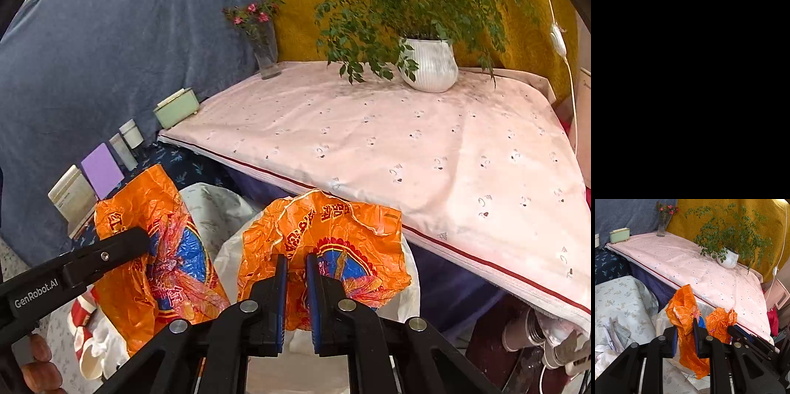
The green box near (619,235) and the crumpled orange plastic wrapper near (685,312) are 87.4 centimetres apart.
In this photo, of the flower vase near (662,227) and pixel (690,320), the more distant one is the flower vase near (662,227).
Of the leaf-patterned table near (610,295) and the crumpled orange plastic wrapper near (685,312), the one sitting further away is the leaf-patterned table.
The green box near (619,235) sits 46.0 centimetres from the camera.
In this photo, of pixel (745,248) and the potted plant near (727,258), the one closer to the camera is pixel (745,248).
